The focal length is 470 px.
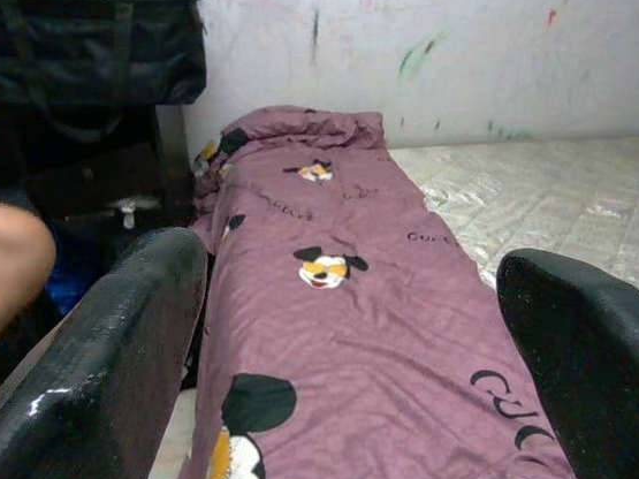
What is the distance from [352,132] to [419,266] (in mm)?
659

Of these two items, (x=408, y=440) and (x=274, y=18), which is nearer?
(x=408, y=440)

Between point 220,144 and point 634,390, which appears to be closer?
point 634,390

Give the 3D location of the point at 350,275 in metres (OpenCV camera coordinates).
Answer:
(0.052, 0.062, 0.800)

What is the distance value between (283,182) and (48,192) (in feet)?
1.703

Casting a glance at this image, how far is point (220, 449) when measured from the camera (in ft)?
1.793

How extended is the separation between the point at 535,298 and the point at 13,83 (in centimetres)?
106.0

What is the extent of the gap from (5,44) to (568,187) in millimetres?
1291

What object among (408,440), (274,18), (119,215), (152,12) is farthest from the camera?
(274,18)

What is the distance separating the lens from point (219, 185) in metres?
1.348

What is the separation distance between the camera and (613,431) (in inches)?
2.65

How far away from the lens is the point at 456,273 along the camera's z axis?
2.584 ft

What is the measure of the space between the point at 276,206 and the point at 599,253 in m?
0.654

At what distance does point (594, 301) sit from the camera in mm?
72

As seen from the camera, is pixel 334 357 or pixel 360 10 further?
pixel 360 10

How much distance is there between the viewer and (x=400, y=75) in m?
1.419

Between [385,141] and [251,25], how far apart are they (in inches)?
19.47

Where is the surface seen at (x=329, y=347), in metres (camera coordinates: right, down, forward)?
(0.014, 0.147, 0.642)

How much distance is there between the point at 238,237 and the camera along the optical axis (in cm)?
93.6

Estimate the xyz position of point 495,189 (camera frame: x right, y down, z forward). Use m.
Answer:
(0.449, -0.128, 1.190)

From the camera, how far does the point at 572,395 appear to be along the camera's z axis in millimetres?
77

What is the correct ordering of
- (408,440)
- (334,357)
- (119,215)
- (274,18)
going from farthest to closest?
(274,18) > (119,215) > (334,357) > (408,440)

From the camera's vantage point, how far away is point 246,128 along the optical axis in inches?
52.80
